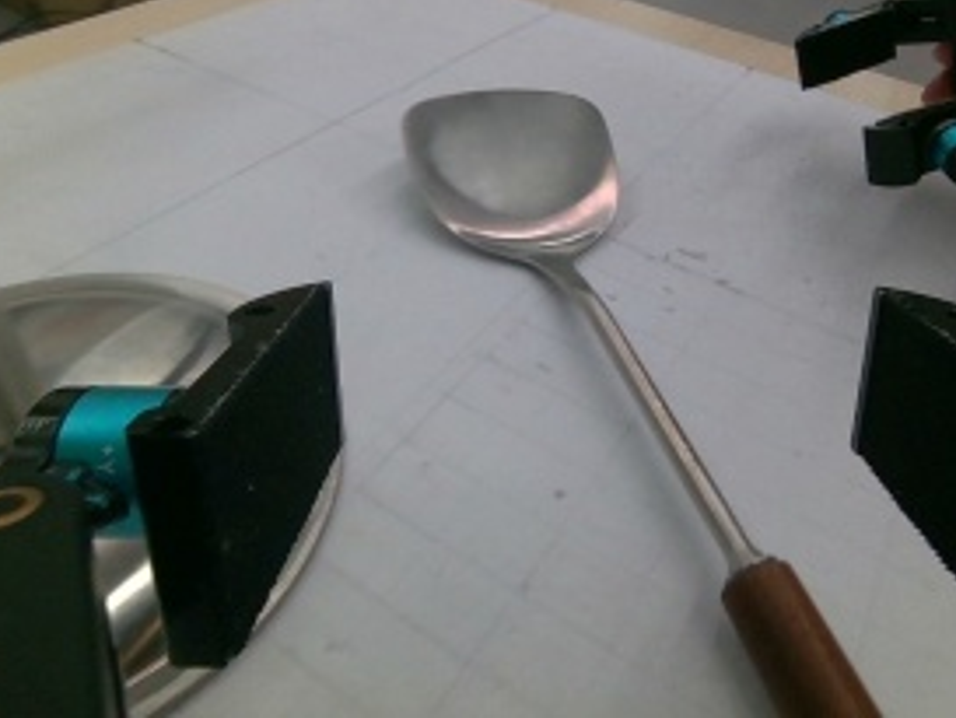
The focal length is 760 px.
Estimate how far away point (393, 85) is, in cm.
36.2
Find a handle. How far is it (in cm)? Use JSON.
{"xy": [810, 681], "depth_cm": 14.6}
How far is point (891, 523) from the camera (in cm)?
19.8
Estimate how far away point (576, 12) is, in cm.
49.8
